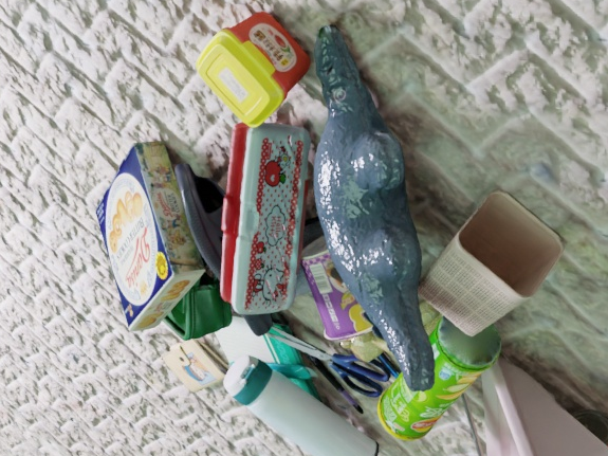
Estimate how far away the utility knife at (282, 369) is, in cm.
131.6
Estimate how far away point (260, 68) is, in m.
0.921
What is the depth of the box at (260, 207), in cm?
102.0
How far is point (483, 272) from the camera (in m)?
0.904
